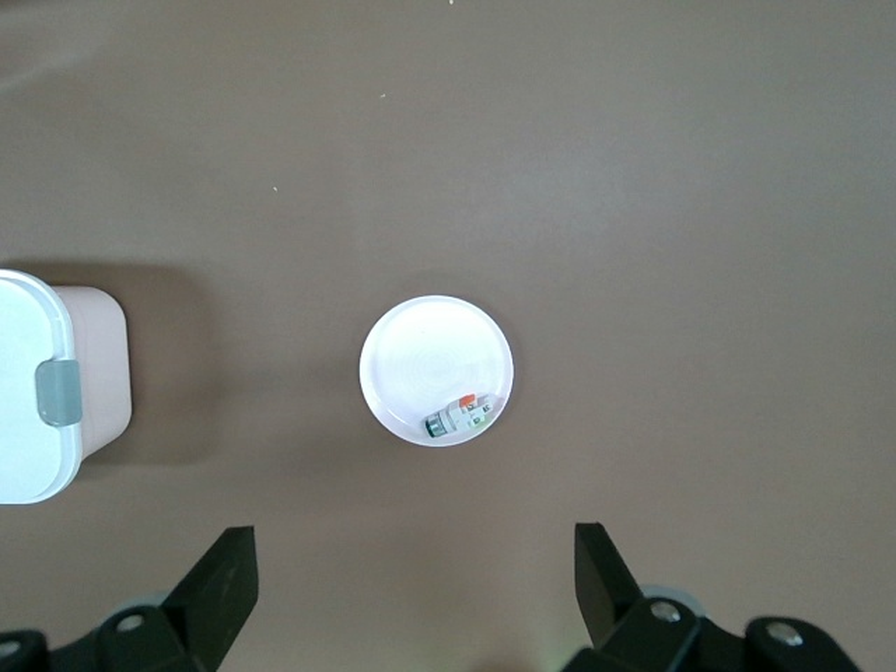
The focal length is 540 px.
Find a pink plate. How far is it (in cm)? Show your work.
Location: (422, 359)
Edges: (382, 317), (490, 425)
Size in the image = √((490 − 382)² + (425 − 317)²) = 153 px
Physical size ≈ 18.3 cm
Depth = focal length × physical size ÷ size in the image = 540 × 18.3 ÷ 153 = 64.6 cm
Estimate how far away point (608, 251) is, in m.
0.643
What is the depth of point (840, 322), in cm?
64.4
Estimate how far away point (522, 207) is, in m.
0.639
